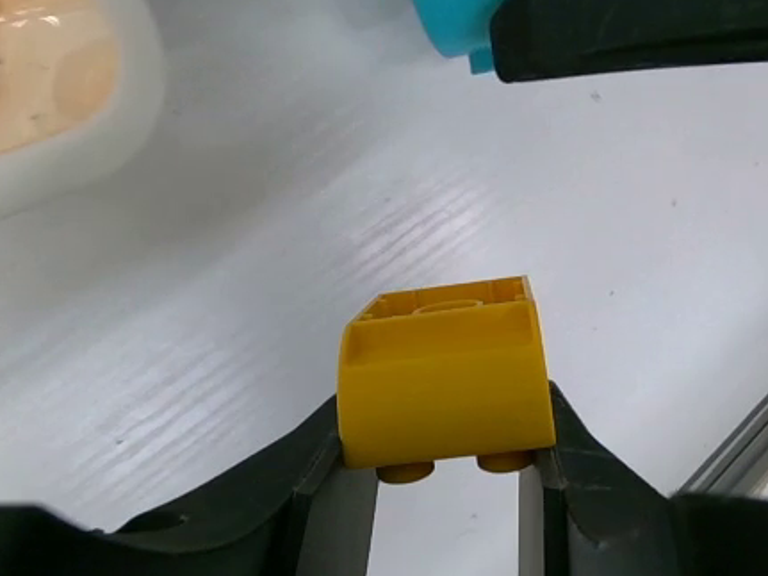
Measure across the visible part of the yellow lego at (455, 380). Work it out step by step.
Real size ~ 3.3 cm
Opposite edges: (338, 396), (547, 369)
Size in pixels = sqrt((547 - 338)**2 + (396 - 369)**2) = 211 px
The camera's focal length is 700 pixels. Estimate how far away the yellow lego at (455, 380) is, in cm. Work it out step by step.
Distance = focal length * real size / size in pixels = 700 * 3.3 / 211 = 10.9 cm
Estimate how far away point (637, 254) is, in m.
0.280
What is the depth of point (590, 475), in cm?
9.3
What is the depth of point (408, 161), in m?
0.214
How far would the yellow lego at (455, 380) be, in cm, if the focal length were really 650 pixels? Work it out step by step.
Distance = focal length * real size / size in pixels = 650 * 3.3 / 211 = 10.2 cm
